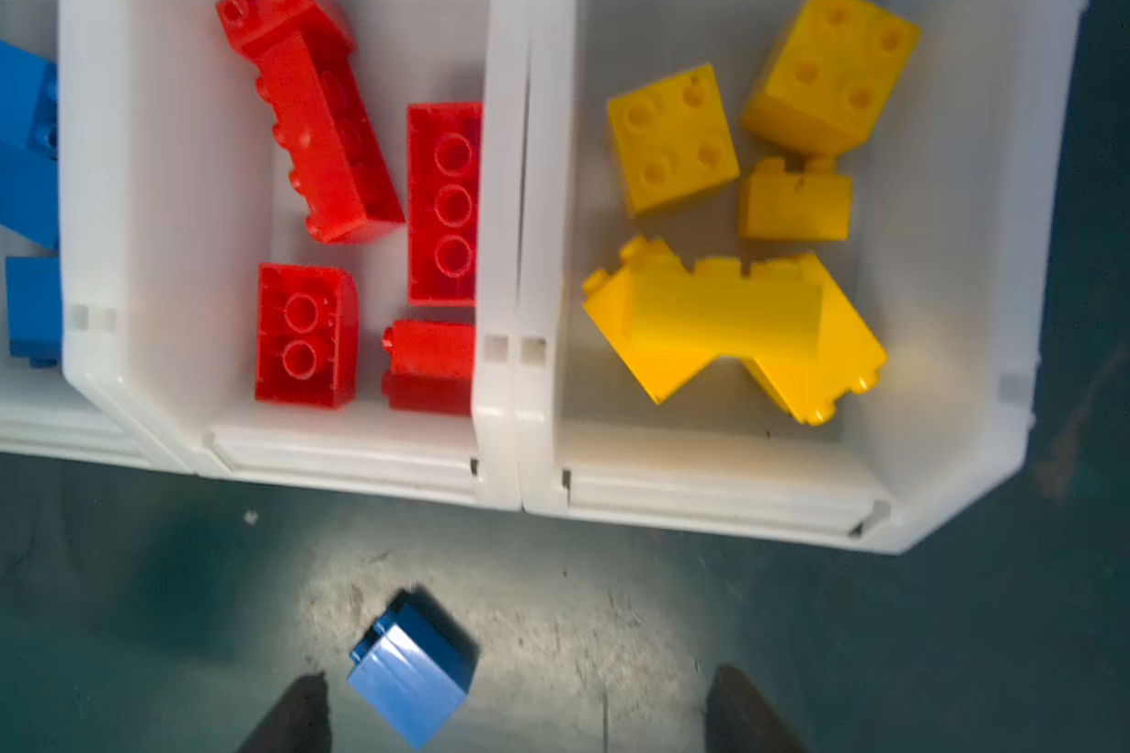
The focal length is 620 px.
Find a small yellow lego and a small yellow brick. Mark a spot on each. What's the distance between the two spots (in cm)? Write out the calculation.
Small yellow lego: pixel (667, 121), depth ≈ 18.2 cm
Small yellow brick: pixel (790, 205), depth ≈ 20.1 cm
Difference in the image plane ≈ 4.8 cm
Depth difference = 20.1 − 18.2 = 1.9 cm
Total distance = √(difference in the image plane² + depth difference²) = √(4.8² + 1.9²) = 5.2 cm
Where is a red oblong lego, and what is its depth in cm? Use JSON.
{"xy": [440, 125], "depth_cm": 21.5}
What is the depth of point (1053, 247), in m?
0.209
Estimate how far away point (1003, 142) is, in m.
0.141
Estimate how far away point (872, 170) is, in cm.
20.0
